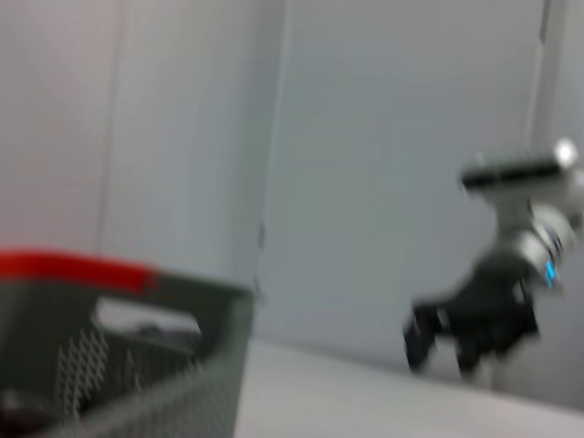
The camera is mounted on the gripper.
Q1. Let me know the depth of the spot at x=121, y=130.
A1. approx. 61.0 cm

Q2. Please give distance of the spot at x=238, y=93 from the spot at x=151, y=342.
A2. approx. 45.9 cm

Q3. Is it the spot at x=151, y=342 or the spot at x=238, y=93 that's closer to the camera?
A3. the spot at x=151, y=342

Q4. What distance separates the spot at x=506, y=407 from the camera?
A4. approx. 74.9 cm

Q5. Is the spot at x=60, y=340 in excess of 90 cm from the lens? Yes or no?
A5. no

